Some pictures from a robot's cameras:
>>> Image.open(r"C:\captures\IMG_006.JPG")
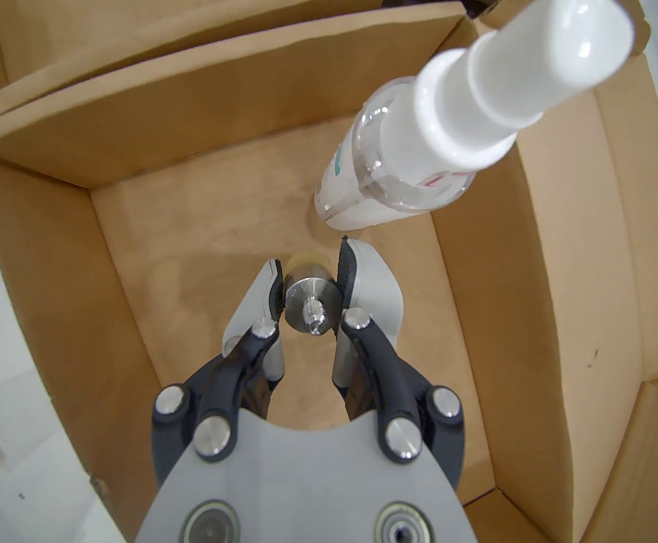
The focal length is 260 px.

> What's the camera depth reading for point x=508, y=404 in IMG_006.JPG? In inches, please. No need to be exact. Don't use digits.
seven inches
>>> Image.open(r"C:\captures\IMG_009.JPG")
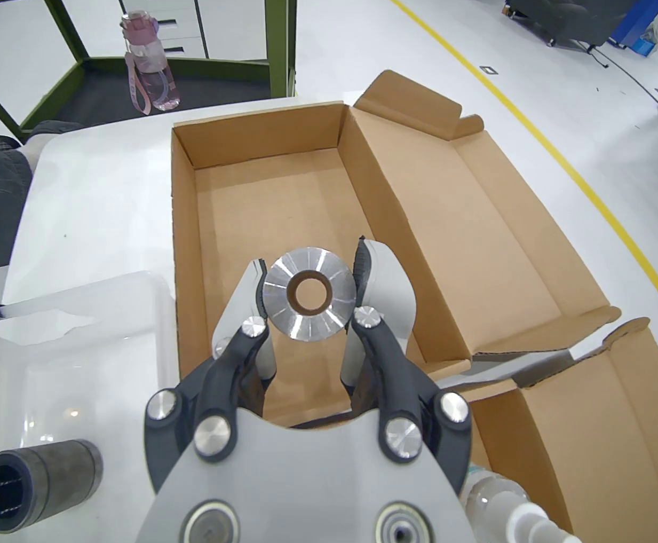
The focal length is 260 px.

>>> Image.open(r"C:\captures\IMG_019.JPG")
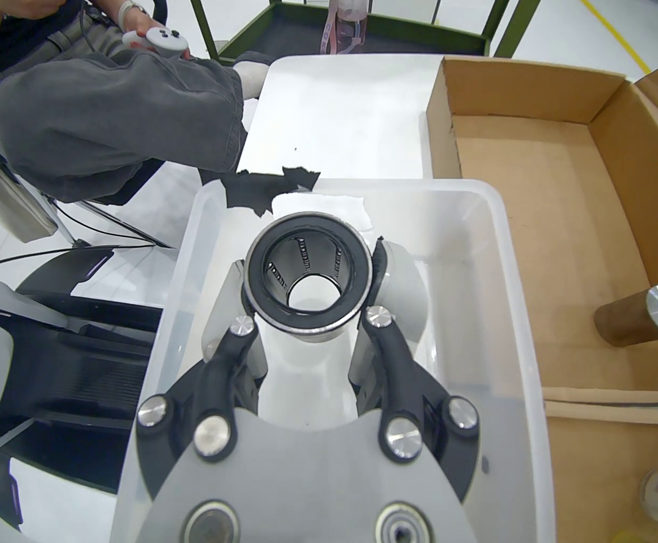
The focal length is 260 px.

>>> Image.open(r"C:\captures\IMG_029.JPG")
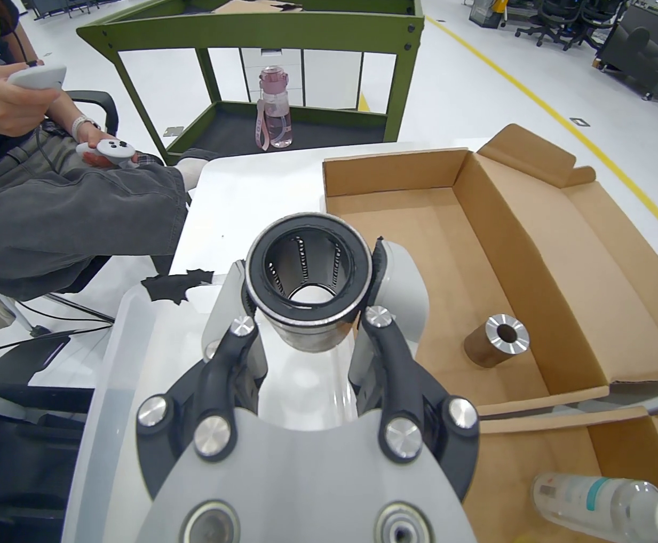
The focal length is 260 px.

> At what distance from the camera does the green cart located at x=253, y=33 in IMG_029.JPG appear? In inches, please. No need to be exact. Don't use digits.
seventeen inches
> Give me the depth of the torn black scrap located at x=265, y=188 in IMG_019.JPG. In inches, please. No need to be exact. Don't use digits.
seven inches
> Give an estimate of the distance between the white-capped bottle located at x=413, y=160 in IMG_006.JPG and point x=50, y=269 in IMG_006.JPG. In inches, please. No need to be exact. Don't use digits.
six inches
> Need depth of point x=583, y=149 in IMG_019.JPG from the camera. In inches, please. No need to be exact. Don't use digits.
eleven inches
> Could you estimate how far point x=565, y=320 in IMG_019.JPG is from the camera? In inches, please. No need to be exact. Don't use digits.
nine inches
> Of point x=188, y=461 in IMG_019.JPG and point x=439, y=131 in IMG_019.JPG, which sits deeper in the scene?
point x=439, y=131 in IMG_019.JPG
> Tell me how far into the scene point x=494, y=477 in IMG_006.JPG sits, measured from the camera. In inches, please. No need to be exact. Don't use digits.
eight inches
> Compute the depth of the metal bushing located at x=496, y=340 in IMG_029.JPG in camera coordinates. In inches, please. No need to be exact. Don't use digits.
nine inches
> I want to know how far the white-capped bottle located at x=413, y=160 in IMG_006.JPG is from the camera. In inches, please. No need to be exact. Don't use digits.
two inches
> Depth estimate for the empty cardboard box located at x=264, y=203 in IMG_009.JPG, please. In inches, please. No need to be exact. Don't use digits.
twelve inches
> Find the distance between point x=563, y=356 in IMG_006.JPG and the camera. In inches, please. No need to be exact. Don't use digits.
five inches
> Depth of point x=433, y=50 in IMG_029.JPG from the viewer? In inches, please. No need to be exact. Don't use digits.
ninety inches
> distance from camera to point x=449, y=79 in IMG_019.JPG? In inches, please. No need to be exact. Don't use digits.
eleven inches
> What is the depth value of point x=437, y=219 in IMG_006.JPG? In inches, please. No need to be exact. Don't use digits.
seven inches
